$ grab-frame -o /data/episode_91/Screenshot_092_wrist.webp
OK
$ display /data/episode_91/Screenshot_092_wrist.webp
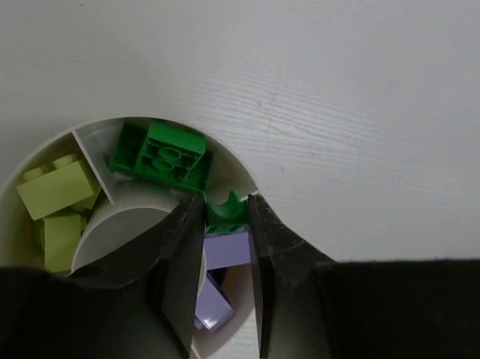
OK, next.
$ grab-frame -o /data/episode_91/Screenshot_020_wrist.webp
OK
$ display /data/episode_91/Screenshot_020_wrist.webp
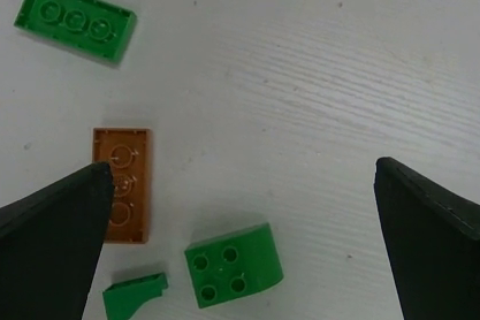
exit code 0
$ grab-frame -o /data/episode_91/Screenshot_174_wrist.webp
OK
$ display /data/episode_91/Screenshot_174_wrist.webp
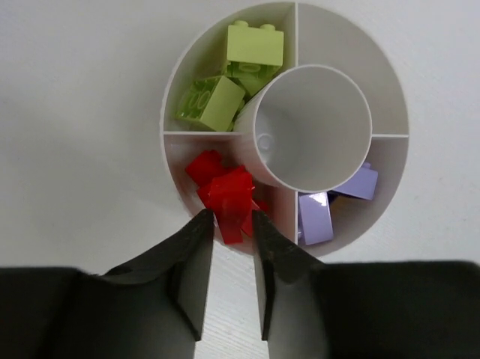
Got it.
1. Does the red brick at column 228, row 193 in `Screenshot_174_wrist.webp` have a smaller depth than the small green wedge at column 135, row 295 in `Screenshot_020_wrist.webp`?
yes
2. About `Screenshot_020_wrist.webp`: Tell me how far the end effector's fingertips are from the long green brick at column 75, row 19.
17.3 cm
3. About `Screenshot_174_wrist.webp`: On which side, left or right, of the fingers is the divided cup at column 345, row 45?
right
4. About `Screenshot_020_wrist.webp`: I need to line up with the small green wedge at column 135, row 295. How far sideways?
left 6.1 cm
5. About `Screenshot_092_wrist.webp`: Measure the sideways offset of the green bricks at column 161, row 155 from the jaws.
left 3.7 cm
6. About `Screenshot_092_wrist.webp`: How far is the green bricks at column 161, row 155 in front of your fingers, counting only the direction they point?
5.1 cm
